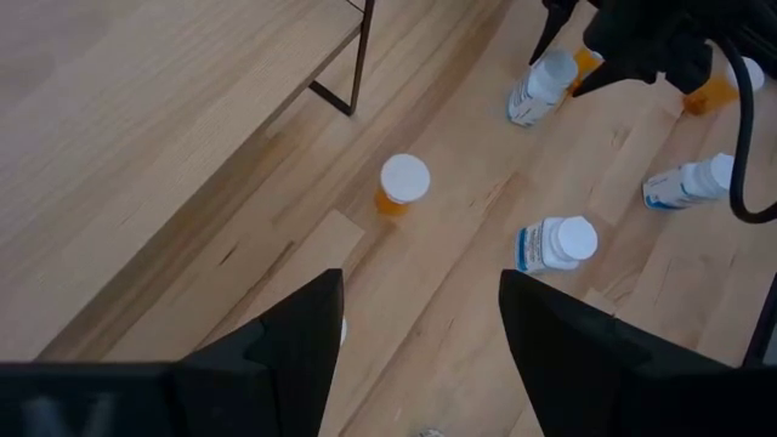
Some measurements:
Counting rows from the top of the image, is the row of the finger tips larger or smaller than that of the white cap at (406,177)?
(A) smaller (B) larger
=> B
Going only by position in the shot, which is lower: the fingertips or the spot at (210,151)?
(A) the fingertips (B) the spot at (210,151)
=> A
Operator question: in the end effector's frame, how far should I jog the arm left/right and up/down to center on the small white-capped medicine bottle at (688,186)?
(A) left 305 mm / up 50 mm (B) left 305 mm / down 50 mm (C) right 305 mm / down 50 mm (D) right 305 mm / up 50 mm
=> C
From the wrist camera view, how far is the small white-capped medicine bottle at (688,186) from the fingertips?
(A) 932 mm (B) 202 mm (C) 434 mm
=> C
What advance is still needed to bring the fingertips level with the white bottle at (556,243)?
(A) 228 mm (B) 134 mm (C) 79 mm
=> A
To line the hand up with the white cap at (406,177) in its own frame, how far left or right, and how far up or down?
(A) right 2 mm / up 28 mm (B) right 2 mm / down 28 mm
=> B
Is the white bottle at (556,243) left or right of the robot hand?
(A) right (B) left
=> A
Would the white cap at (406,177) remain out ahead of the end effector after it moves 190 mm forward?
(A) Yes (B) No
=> A
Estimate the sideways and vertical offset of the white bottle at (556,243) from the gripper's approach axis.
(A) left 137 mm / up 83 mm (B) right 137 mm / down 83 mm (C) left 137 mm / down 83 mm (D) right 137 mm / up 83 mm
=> B
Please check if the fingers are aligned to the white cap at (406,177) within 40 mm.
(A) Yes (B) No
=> A
